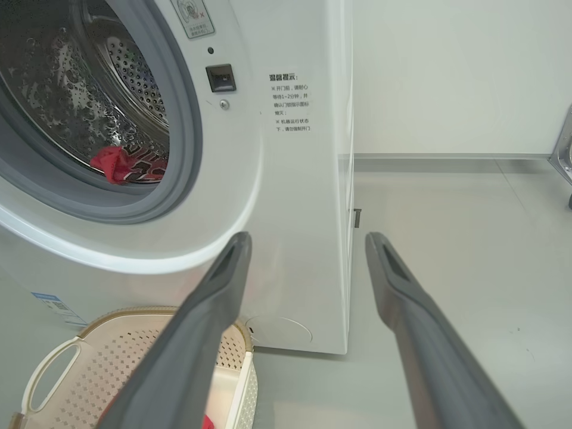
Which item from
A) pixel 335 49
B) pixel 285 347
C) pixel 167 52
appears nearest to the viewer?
pixel 335 49

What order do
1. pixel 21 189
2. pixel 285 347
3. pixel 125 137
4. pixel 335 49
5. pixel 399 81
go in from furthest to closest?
pixel 399 81, pixel 125 137, pixel 285 347, pixel 21 189, pixel 335 49

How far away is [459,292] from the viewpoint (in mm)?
548

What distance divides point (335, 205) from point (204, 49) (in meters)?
0.166

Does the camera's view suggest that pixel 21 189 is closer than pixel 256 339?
Yes

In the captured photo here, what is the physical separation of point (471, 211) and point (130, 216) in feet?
2.436

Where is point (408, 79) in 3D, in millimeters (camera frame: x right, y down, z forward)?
(298, -330, 702)

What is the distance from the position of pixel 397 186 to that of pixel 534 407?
0.575 meters

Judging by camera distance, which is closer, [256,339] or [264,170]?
[264,170]

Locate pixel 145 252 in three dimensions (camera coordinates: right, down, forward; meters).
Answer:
(-0.189, 0.052, 0.399)

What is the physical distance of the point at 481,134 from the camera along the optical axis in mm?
753

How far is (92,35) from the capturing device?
560mm

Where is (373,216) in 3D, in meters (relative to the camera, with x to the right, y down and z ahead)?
(0.224, 0.006, 0.750)

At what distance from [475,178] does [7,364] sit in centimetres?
118.8

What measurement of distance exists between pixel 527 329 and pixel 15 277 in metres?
0.871

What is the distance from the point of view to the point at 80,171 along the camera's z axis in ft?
1.363

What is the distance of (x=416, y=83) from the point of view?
2.310 feet

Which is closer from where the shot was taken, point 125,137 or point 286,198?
point 286,198

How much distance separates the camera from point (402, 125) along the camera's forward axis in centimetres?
78.4

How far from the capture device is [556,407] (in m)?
0.379

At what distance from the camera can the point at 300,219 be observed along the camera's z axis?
288 mm

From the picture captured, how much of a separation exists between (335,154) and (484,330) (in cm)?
45.7

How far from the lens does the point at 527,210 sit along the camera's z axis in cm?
69.3
